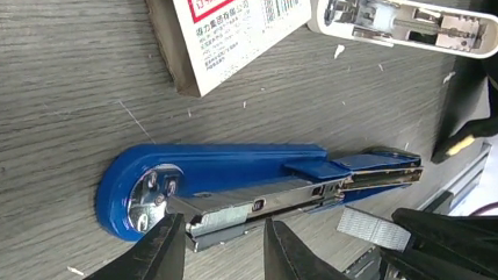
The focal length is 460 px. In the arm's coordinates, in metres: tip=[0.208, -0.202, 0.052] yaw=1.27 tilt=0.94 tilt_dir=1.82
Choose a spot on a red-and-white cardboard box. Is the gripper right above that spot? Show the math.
Red-and-white cardboard box: pixel (224, 13)
Where the gripper would land: (194, 211)
Offset right in the image ~ 0.026 m
Offset up in the image ~ 0.062 m
Image right, in the arm's axes = (cos(yaw), sin(yaw)) = (cos(1.27), sin(1.27)) = (0.296, 0.955)
Image up, in the arm's axes = (-sin(yaw), cos(yaw)) = (-0.955, 0.296)
Move = offset right * image right + offset up * image up = 0.026 * (0.296, 0.955) + 0.062 * (-0.955, 0.296) = (-0.052, 0.043) m
Target = tip + move = (0.208, -0.202) + (-0.052, 0.043) = (0.156, -0.159) m
Length of the move = sqrt((-0.052)**2 + 0.043**2) = 0.067 m
Lined up (within 0.02 m)? 0.067 >= 0.02, so no
